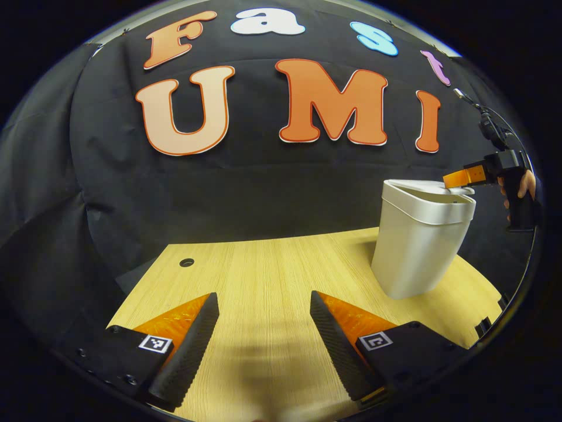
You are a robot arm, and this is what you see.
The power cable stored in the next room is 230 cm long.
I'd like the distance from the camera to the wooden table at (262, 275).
Its depth is about 501 mm.
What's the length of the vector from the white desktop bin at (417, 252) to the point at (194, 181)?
Estimated: 607 mm.
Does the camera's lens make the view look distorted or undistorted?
Distorted
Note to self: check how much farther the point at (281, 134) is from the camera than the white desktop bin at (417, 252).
165 mm, approximately.
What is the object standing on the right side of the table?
A white bin
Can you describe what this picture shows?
A wide-angle view over two black and orange gripper fingers shows a light wooden table with a white bin, a second gripper reaching in from the right, and colourful letters on a black cloth backdrop.
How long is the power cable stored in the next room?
230 cm
